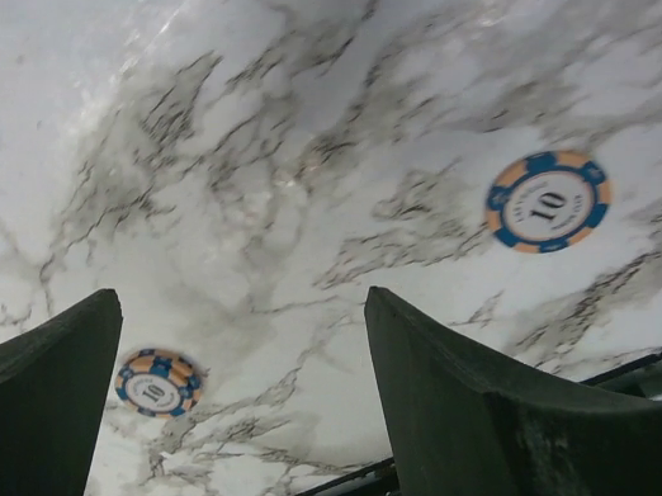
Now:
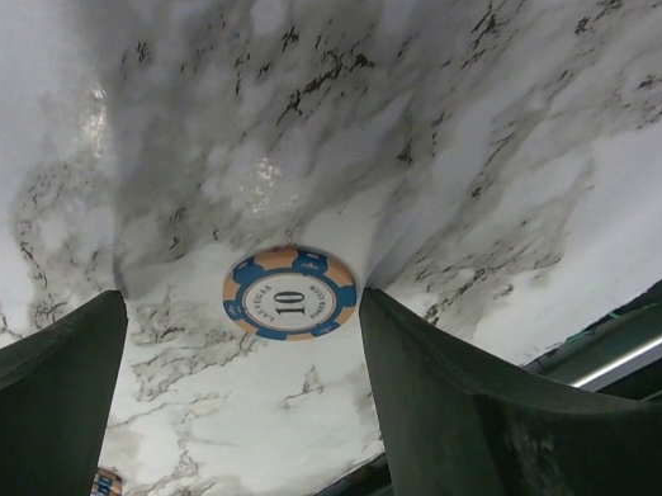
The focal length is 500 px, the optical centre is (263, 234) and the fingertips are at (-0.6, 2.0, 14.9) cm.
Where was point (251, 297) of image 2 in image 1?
[521, 192]
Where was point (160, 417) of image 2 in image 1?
[313, 314]
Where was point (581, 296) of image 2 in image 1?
out of view
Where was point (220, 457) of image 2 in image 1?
[323, 386]
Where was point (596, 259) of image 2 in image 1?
out of view
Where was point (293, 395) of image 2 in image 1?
[457, 322]
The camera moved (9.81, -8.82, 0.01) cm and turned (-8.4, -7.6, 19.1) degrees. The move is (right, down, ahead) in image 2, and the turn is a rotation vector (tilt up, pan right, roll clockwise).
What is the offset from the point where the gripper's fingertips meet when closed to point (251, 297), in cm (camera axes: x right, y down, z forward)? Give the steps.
Same point in image 1: (521, 192)
Lens distortion: small
Corrected for the turn = (521, 192) rotated by (8.4, 7.6, -19.1) degrees = (577, 6)
Disparity in x = 577 − 251 = 326 px
Pixels from centre = 577 − 263 = 314 px
Depth = (focal length × move right − pixels from centre × move ahead) ÷ disparity = (500 × 9.81 − 314 × 0.01) ÷ 326 = (4905 − 3.14) ÷ 326 = 4901.86 ÷ 326 = 15.0 cm
Right of the camera = (x − centre x) × depth ÷ focal length = (251 − 263) × 15.0 ÷ 500 = -0.4 cm
Down from the camera = (y − centre y) × depth ÷ focal length = (297 − 234) × 15.0 ÷ 500 = 1.9 cm
Offset = (right, down, depth) − fingertips = (-0.4, 1.9, 15.0) − (-0.6, 2.0, 14.9) = (0.2, -0.1, 0.1) cm
Between the fingers? yes
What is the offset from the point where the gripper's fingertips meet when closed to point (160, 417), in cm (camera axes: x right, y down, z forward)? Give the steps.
Same point in image 1: (313, 314)
Lens distortion: small
Corrected for the turn = (313, 314) rotated by (8.4, 7.6, -19.1) degrees = (391, 210)
Disparity in x = 391 − 160 = 231 px
Pixels from centre = 391 − 263 = 128 px
Depth = (focal length × move right − pixels from centre × move ahead) ÷ disparity = (500 × 9.81 − 128 × 0.01) ÷ 231 = (4905 − 1.28) ÷ 231 = 4903.72 ÷ 231 = 21.2 cm
Right of the camera = (x − centre x) × depth ÷ focal length = (160 − 263) × 21.2 ÷ 500 = -4.4 cm
Down from the camera = (y − centre y) × depth ÷ focal length = (417 − 234) × 21.2 ÷ 500 = 7.8 cm
Offset = (right, down, depth) − fingertips = (-4.4, 7.8, 21.2) − (-0.6, 2.0, 14.9) = (-3.8, 5.8, 6.3) cm
Between the fingers? no
